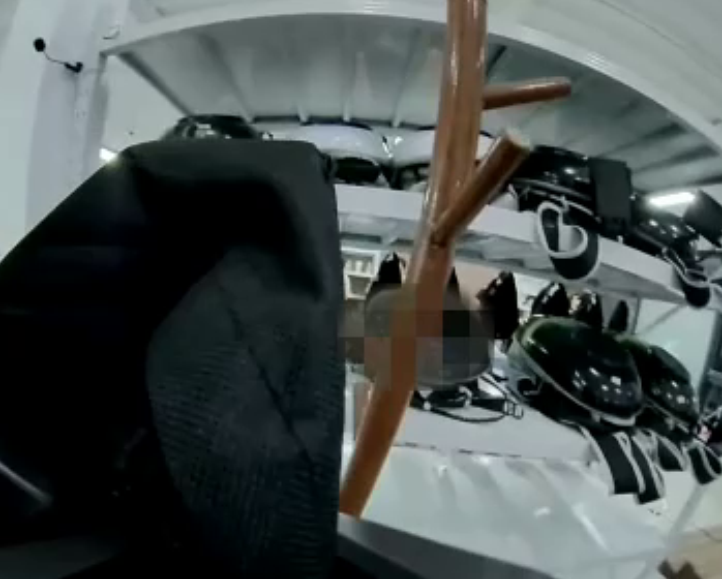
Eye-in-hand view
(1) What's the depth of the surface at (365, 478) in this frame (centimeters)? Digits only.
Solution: 26.0
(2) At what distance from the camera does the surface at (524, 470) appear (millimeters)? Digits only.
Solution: 1191
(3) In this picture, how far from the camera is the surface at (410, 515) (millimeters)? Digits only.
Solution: 835
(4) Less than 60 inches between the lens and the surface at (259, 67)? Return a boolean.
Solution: True
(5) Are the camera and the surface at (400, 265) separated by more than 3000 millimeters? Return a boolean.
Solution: False
